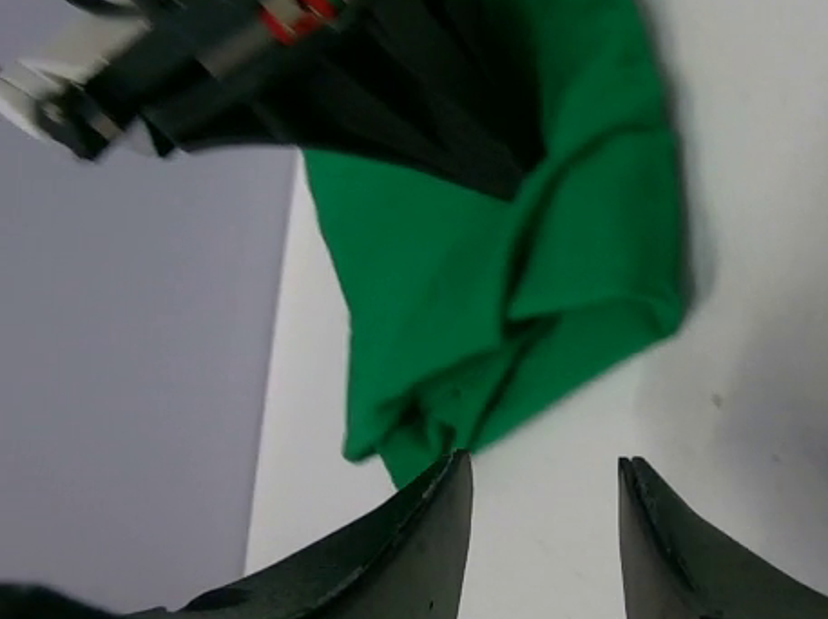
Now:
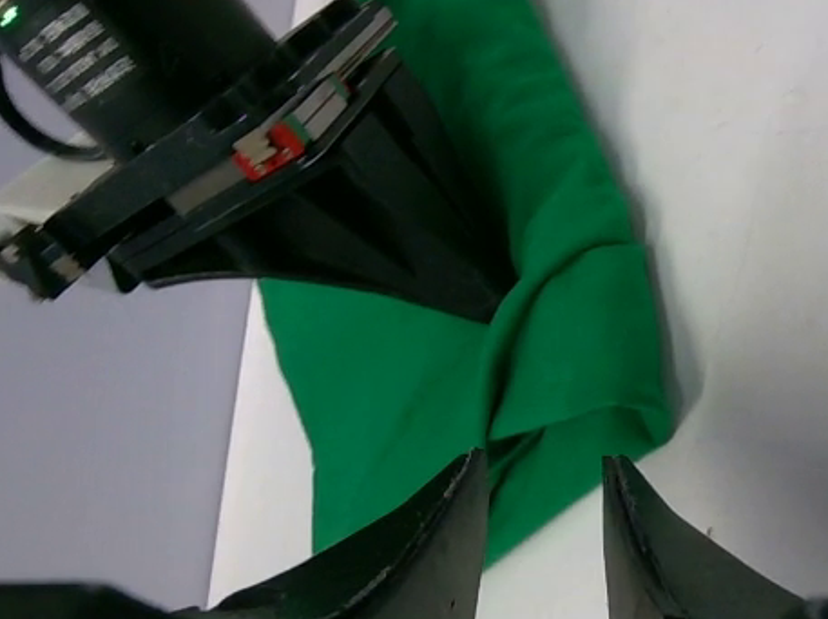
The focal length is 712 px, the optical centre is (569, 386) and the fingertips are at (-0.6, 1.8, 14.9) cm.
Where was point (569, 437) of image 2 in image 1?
[585, 323]
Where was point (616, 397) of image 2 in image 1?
[630, 288]
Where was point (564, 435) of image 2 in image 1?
[580, 321]
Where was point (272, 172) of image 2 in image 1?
[303, 36]
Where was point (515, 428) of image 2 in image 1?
[532, 309]
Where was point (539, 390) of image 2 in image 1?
[555, 275]
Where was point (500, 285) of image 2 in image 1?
[528, 161]
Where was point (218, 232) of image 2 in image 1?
[251, 98]
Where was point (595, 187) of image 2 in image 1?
[626, 68]
